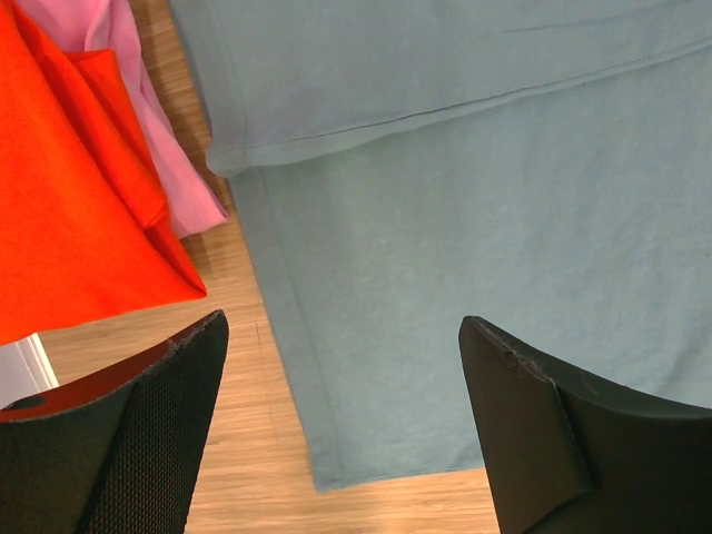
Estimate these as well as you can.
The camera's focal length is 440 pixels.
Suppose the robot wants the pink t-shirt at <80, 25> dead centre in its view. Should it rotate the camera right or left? left
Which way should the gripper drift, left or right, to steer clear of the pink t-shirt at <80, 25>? right
